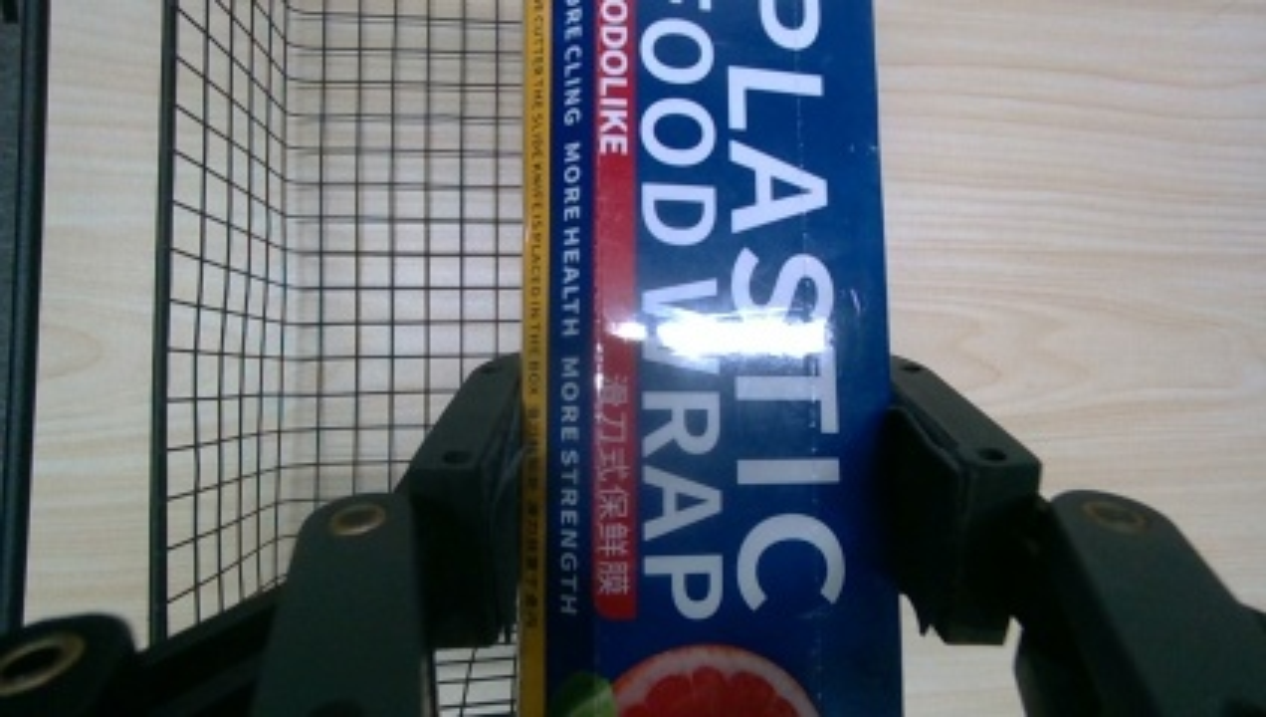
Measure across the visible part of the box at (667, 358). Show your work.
Real span ≈ 4.7 cm
Edges: (527, 358), (885, 358)
Span in the image = 885 − 527 = 358 px
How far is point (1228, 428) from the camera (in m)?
0.286
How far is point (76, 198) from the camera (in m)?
0.232
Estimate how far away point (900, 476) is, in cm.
8.1
